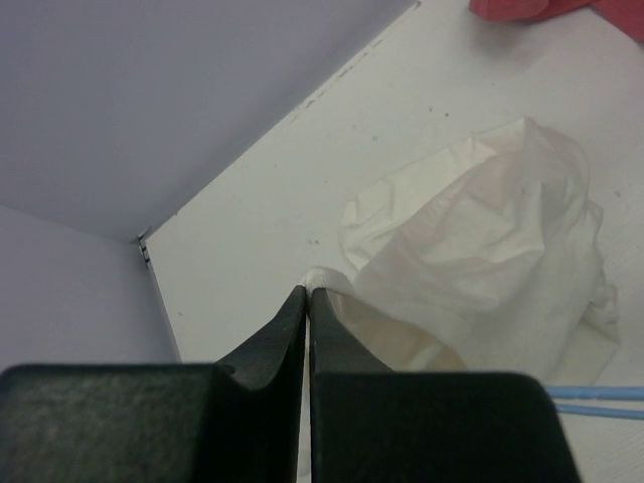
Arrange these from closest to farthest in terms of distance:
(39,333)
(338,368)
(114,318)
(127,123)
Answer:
(338,368) → (39,333) → (127,123) → (114,318)

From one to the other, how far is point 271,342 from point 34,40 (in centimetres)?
58.8

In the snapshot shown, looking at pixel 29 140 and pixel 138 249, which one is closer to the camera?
pixel 29 140

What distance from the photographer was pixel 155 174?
709 millimetres

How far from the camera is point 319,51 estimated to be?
26.06 inches

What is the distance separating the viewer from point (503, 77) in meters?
0.53

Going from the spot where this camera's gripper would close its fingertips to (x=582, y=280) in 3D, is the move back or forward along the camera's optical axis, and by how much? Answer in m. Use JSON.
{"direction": "forward", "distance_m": 0.205}

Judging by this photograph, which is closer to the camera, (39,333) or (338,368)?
(338,368)

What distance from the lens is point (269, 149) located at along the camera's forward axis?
0.70 meters

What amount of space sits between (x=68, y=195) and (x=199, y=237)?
227mm

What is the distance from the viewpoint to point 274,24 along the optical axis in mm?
593

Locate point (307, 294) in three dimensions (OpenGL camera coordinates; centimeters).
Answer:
(-0.7, -1.7, -13.3)

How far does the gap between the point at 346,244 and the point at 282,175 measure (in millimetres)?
187

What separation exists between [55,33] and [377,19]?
47.0 cm

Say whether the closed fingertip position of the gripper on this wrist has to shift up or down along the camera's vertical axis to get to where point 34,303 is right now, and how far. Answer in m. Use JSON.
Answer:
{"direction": "down", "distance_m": 0.061}

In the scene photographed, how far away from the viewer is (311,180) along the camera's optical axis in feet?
2.08

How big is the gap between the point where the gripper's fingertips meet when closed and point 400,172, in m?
0.43

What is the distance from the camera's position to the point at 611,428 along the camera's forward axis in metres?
0.39

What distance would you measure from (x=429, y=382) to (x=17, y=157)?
731mm

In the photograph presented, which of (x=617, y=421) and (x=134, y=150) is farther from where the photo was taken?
(x=134, y=150)

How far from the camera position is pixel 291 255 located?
61.5 centimetres

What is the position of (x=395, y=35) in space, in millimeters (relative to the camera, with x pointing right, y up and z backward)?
(111, 341, -637)

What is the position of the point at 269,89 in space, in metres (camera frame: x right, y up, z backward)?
(-0.102, 0.269, -0.676)

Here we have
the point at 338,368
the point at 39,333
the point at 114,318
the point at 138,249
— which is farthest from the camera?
the point at 138,249

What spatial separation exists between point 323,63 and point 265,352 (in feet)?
2.24

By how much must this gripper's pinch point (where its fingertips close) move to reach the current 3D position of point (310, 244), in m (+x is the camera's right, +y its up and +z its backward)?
(-0.019, 0.025, -0.456)

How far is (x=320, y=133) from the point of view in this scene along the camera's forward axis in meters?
0.65
